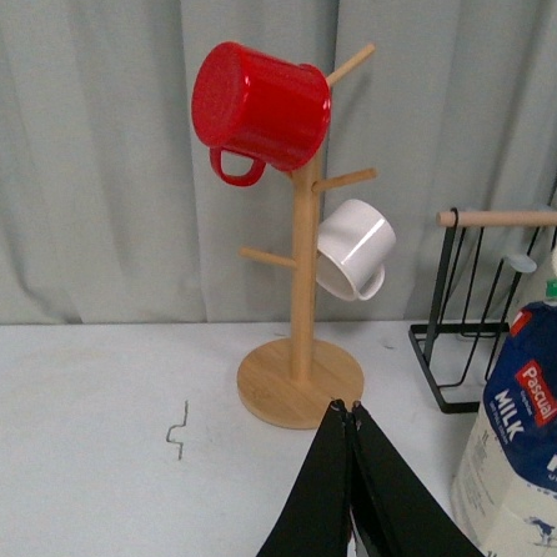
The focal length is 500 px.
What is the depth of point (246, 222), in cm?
49.5
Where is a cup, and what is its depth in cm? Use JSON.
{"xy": [259, 105], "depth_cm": 30.6}
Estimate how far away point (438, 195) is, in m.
0.503
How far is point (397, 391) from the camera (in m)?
0.502
